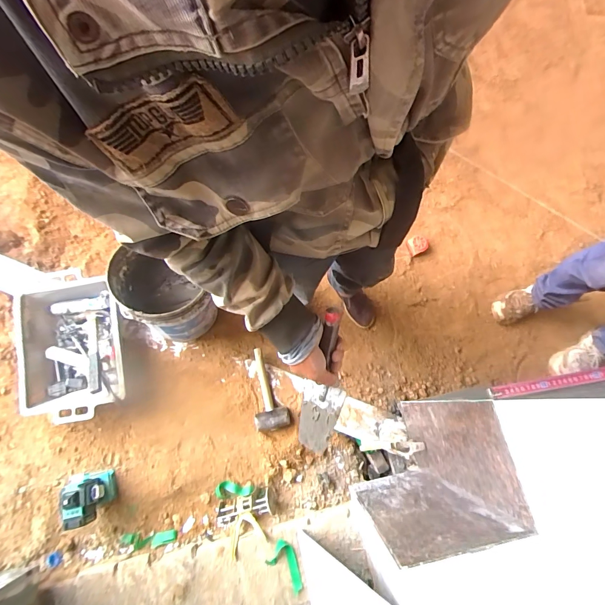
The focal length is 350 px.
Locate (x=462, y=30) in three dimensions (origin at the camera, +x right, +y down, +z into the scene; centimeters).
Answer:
(8.9, -15.2, 19.4)

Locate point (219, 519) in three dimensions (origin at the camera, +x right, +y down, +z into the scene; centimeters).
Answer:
(-28.4, 74.7, 119.6)

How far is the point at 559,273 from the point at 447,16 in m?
1.285

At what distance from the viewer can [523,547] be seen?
0.543m

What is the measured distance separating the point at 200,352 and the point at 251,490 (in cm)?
52.8

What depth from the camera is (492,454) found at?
26.01 inches

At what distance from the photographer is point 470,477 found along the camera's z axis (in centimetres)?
78.1

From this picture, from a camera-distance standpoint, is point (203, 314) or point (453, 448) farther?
point (203, 314)

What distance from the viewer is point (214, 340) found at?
53.09 inches

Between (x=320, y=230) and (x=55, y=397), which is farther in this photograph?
(x=55, y=397)

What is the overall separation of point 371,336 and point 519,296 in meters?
0.592

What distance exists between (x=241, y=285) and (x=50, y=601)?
1.371 m

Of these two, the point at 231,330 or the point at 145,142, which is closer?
the point at 145,142

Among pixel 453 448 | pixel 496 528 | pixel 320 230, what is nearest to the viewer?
pixel 320 230

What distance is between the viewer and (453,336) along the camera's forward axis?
1371mm

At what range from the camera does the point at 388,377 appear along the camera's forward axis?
133.9 cm

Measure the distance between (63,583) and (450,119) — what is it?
1.648 meters

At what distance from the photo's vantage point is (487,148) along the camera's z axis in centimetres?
159.9

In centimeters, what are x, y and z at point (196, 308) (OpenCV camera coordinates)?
(-32.8, 1.8, 107.3)

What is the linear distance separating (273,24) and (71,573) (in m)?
1.637

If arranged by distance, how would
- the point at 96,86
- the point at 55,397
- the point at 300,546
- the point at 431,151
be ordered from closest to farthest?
1. the point at 96,86
2. the point at 431,151
3. the point at 300,546
4. the point at 55,397

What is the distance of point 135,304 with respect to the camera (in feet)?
3.878

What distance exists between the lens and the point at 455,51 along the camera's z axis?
208 millimetres
